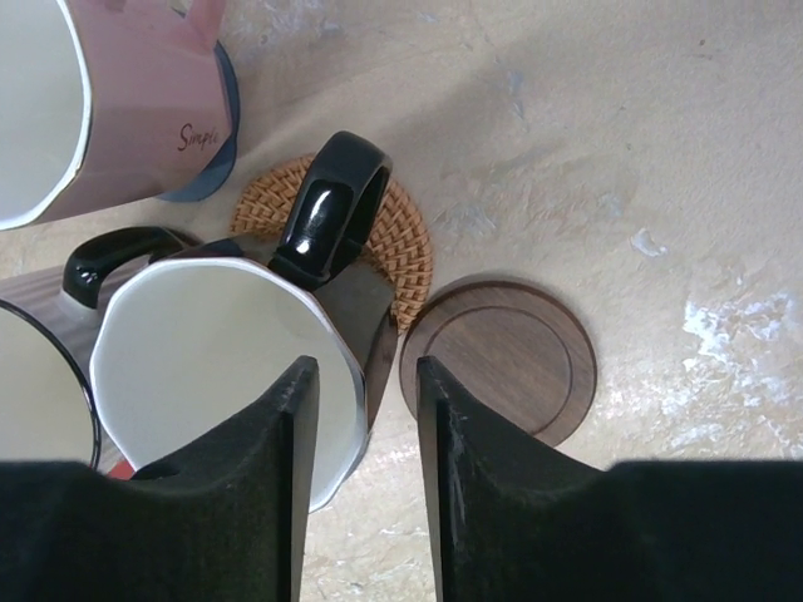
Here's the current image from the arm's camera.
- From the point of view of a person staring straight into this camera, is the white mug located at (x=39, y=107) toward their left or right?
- Right.
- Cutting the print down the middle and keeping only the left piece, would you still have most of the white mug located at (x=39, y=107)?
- Yes.
